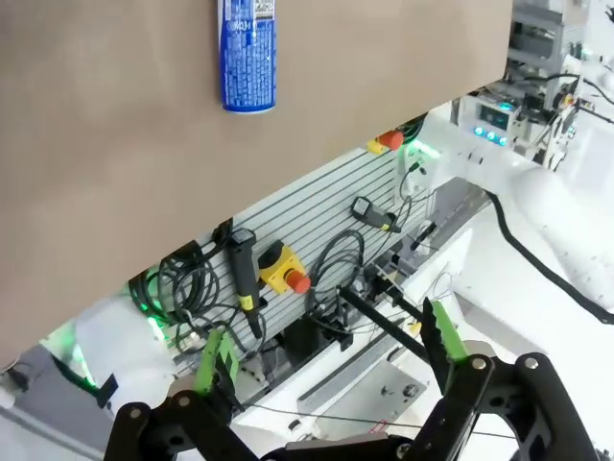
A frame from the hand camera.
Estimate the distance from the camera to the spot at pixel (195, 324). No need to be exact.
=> Measured from the camera, the spot at pixel (195, 324) is 594 millimeters away.
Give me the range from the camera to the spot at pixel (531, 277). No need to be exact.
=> The depth at the spot at pixel (531, 277) is 2698 millimeters.
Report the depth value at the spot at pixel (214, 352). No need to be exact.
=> From the viewpoint of this photo, the spot at pixel (214, 352) is 120 millimeters away.
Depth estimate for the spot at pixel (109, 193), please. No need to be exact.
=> From the lens, the spot at pixel (109, 193) is about 292 millimeters away.
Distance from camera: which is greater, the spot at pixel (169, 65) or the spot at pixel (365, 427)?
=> When the spot at pixel (169, 65) and the spot at pixel (365, 427) are compared by camera distance, the farther is the spot at pixel (365, 427).
